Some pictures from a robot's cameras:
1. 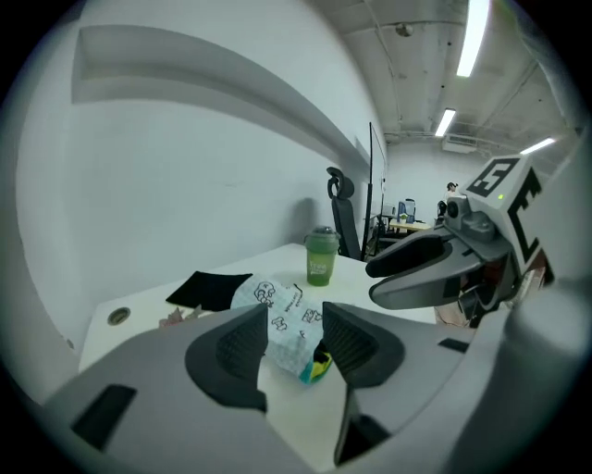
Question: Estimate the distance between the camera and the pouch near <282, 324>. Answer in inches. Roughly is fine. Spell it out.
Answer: seven inches

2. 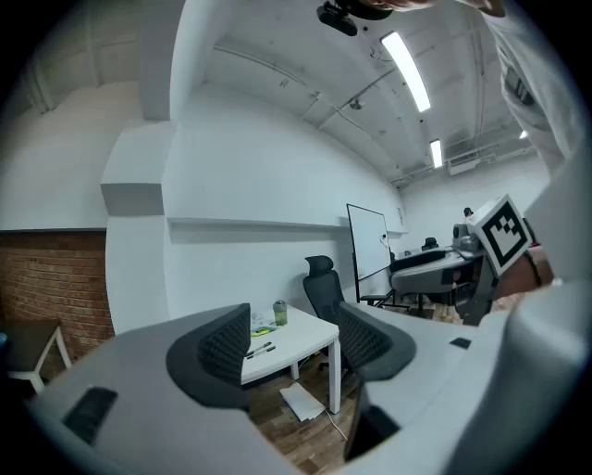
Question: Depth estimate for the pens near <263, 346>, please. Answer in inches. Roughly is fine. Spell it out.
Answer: twenty-two inches

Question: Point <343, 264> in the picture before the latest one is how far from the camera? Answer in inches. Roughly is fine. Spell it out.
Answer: nineteen inches

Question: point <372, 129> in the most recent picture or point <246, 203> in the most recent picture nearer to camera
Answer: point <246, 203> in the most recent picture

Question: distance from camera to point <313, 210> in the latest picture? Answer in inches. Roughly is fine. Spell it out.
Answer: fifty-six inches

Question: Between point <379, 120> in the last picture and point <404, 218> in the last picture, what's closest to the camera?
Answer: point <379, 120> in the last picture

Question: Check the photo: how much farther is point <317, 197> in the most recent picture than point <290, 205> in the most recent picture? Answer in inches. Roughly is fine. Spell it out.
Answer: ten inches

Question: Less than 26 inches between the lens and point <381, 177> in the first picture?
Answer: no

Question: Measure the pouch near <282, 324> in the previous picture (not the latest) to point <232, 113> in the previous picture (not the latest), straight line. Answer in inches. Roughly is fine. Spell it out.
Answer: twenty-eight inches

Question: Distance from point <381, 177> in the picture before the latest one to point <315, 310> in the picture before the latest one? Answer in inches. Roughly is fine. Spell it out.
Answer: eighty-two inches

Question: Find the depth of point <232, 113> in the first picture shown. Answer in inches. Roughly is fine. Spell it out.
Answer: seventeen inches

